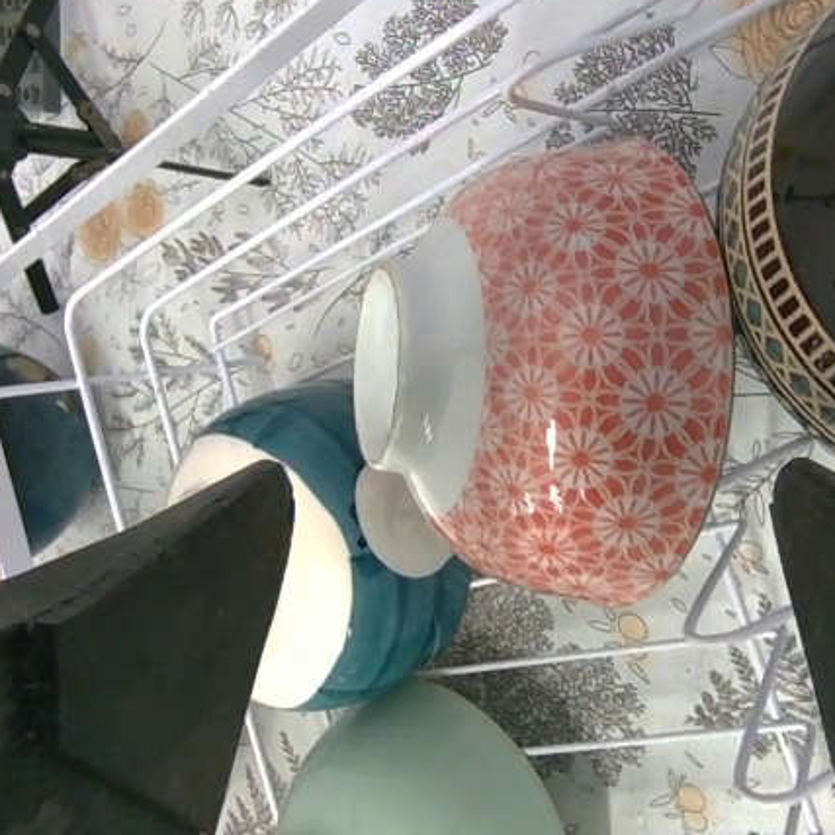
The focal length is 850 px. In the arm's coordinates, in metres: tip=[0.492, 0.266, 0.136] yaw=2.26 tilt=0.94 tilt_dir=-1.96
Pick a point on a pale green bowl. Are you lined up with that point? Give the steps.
Pale green bowl: pixel (415, 767)
Where the gripper would land, going straight down: (581, 463)
Error right in the image ≈ -0.095 m
Error up in the image ≈ -0.119 m
Image right, in the arm's axes = (cos(yaw), sin(yaw)) = (cos(2.26), sin(2.26)) = (-0.636, 0.772)
Image up, in the arm's axes = (-sin(yaw), cos(yaw)) = (-0.772, -0.636)
Move = error right × image right + error up × image up = -0.095 × (-0.636, 0.772) + (-0.119) × (-0.772, -0.636) = (0.152, 0.002) m
New position = tip + move = (0.492, 0.266) + (0.152, 0.002) = (0.644, 0.268) m
Length of the move = √(0.152² + 0.002²) = 0.152 m
Lined up (within 0.02 m)? 0.152 ≥ 0.02, so no
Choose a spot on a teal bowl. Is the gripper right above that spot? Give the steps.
Teal bowl: pixel (364, 624)
Where the gripper would land, going straight down: (581, 463)
Error right in the image ≈ -0.099 m
Error up in the image ≈ -0.066 m
Image right, in the arm's axes = (cos(yaw), sin(yaw)) = (cos(2.26), sin(2.26)) = (-0.636, 0.772)
Image up, in the arm's axes = (-sin(yaw), cos(yaw)) = (-0.772, -0.636)
Move = error right × image right + error up × image up = -0.099 × (-0.636, 0.772) + (-0.066) × (-0.772, -0.636) = (0.114, -0.034) m
New position = tip + move = (0.492, 0.266) + (0.114, -0.034) = (0.606, 0.232) m
Length of the move = √(0.114² + (-0.034)²) = 0.119 m
Lined up (within 0.02 m)? 0.119 ≥ 0.02, so no
